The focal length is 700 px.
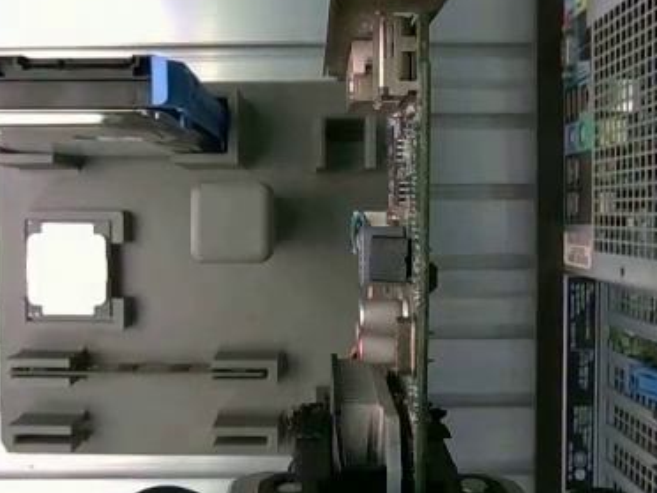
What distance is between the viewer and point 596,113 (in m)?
0.332

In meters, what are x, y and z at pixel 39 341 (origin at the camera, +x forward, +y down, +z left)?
(0.388, 0.053, 0.161)

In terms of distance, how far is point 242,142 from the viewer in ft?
1.191

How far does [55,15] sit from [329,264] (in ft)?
0.689

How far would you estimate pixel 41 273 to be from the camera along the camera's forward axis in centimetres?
37.5

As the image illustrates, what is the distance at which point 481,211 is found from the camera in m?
0.393

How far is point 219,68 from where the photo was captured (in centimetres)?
39.1

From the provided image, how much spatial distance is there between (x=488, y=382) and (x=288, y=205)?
0.152 m

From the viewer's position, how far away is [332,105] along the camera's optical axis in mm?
387

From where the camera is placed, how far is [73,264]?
1.229 ft

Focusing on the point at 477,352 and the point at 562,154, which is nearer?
the point at 562,154

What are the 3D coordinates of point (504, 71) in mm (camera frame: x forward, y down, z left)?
(388, -98, -99)

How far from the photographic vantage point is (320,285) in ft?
1.285

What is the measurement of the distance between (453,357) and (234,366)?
124 mm

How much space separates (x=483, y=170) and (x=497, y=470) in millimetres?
172
